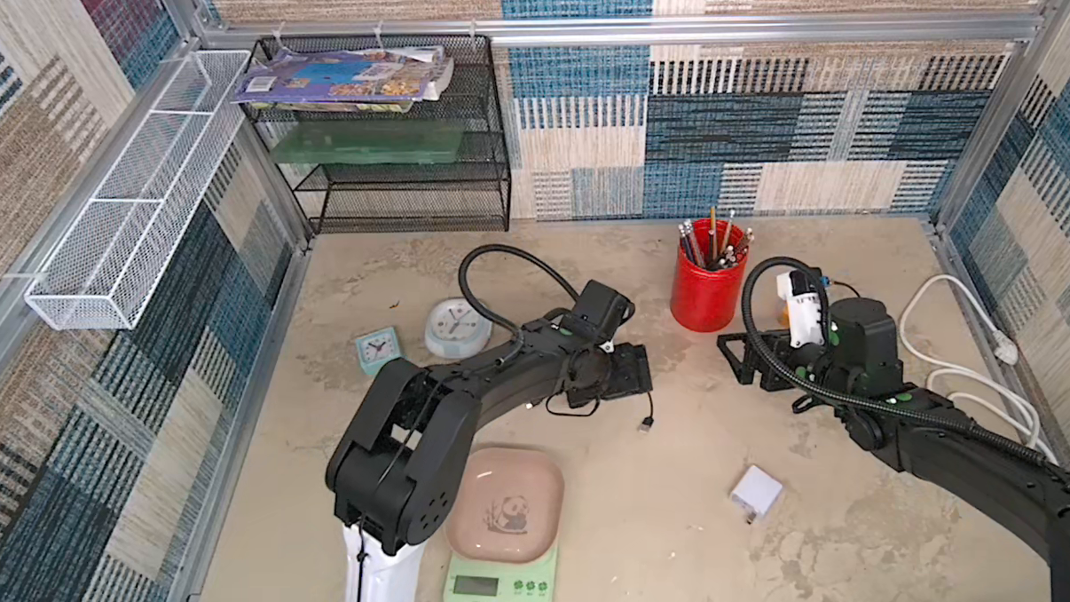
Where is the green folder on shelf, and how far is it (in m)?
(305, 141), 1.015 m
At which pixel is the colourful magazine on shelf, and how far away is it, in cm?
(349, 75), 84.3 cm
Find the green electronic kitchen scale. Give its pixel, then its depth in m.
(531, 584), 0.817 m
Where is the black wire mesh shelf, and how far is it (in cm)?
(443, 159), 96.2 cm
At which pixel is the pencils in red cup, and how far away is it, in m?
(712, 250), 1.036 m
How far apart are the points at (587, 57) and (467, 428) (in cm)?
67.4
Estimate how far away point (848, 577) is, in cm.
84.2
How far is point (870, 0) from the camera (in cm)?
95.1
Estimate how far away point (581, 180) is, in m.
1.201
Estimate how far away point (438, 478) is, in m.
0.528
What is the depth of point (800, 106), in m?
1.099
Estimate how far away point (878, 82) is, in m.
1.064
